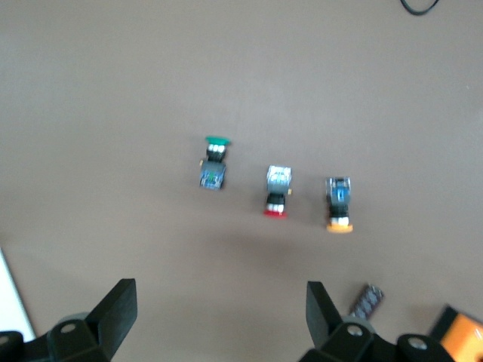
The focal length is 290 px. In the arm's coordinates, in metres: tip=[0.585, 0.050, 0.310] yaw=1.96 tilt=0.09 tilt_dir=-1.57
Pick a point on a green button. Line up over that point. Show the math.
Green button: at (215, 161)
Spot straight below the gripper: (251, 203)
Error right in the picture ≈ -0.053 m
Error up in the picture ≈ 0.067 m
Picture right, in the arm's axes = (cos(yaw), sin(yaw)) = (cos(1.96), sin(1.96)) = (-0.379, 0.925)
Picture up, in the arm's axes = (-sin(yaw), cos(yaw)) = (-0.925, -0.379)
Move = error right · picture right + error up · picture up = -0.053 · (-0.379, 0.925) + 0.067 · (-0.925, -0.379) = (-0.042, -0.074) m
Target = tip + move = (0.585, 0.050) + (-0.042, -0.074) = (0.543, -0.024) m
Distance to move = √((-0.042)² + (-0.074)²) = 0.085 m
Already lined up (within 0.02 m)? 0.085 ≥ 0.02, so no
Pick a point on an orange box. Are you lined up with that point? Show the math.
Orange box: at (460, 340)
Spot straight below the gripper: (251, 203)
Error right in the picture ≈ 0.303 m
Error up in the picture ≈ -0.194 m
Picture right, in the arm's axes = (cos(yaw), sin(yaw)) = (cos(1.96), sin(1.96)) = (-0.379, 0.925)
Picture up, in the arm's axes = (-sin(yaw), cos(yaw)) = (-0.925, -0.379)
Move = error right · picture right + error up · picture up = 0.303 · (-0.379, 0.925) + (-0.194) · (-0.925, -0.379) = (0.065, 0.354) m
Target = tip + move = (0.585, 0.050) + (0.065, 0.354) = (0.650, 0.404) m
Distance to move = √(0.065² + 0.354²) = 0.360 m
Lined up (within 0.02 m)? 0.360 ≥ 0.02, so no
